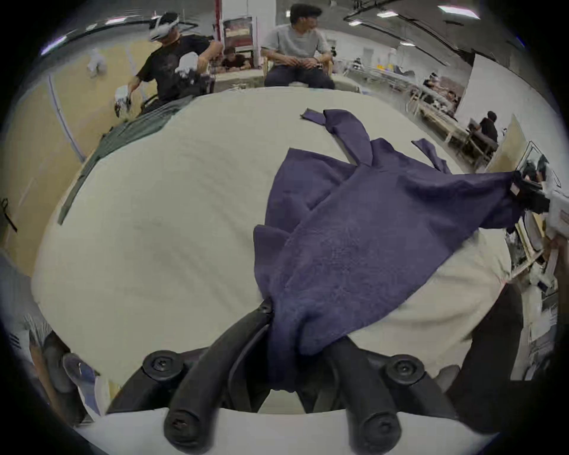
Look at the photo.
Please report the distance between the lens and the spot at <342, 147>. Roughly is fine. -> approximately 36 cm
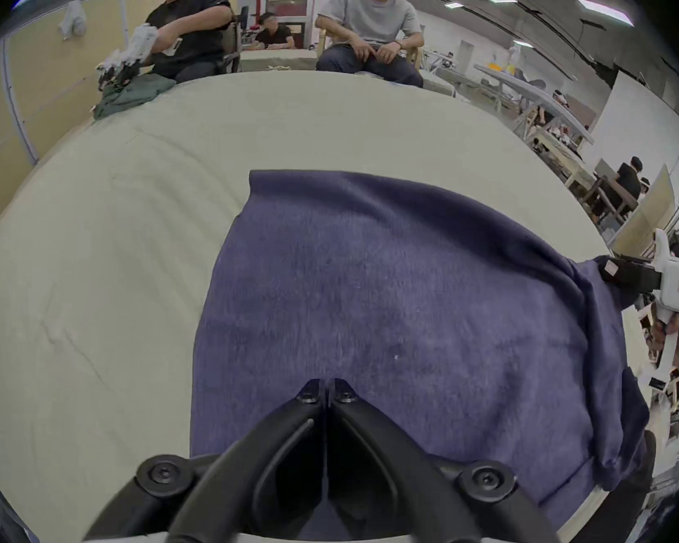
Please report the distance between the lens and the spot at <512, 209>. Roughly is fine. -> approximately 28 cm
